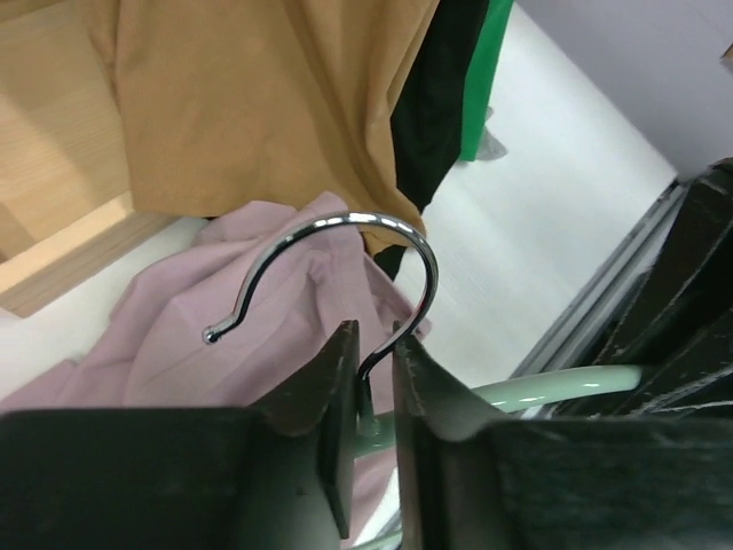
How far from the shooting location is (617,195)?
0.52 meters

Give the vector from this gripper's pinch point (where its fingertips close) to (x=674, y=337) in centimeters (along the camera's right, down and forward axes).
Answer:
(12.4, 0.6, 3.4)

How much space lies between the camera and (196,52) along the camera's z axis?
28.4 centimetres

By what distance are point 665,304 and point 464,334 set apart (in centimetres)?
23.1

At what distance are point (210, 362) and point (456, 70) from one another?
0.999 ft

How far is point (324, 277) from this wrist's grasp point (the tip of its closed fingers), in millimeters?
185

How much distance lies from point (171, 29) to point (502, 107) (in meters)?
0.36

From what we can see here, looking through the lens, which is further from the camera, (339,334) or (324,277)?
(324,277)

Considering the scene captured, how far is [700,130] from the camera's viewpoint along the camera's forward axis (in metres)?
0.56

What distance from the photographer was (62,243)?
282 millimetres

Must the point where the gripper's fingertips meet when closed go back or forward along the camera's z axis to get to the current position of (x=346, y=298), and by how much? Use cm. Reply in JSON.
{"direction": "forward", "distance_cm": 18.3}

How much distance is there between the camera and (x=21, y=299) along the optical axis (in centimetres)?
28.4

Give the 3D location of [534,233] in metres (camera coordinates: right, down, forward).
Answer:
(0.167, -0.044, 0.461)

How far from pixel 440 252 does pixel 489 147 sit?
134 mm

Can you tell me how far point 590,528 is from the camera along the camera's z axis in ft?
0.10

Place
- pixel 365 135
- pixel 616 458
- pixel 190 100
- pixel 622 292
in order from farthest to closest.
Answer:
1. pixel 622 292
2. pixel 365 135
3. pixel 190 100
4. pixel 616 458

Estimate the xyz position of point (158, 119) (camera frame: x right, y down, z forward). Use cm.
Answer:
(-13.6, -9.9, 28.2)

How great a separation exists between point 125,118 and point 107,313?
5.55 inches

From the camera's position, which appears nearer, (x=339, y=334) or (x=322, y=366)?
(x=322, y=366)

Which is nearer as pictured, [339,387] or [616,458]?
[616,458]

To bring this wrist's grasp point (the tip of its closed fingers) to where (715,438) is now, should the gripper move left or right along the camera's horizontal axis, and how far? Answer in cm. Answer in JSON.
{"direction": "right", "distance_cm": 2.4}

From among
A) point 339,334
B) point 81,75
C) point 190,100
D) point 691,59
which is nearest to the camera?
point 339,334

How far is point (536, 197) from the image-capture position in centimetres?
47.8

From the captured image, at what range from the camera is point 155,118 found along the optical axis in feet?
0.92

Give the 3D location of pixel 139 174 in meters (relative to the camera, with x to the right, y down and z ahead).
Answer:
(-0.148, -0.064, 0.282)

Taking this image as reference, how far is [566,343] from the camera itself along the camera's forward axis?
43.1cm
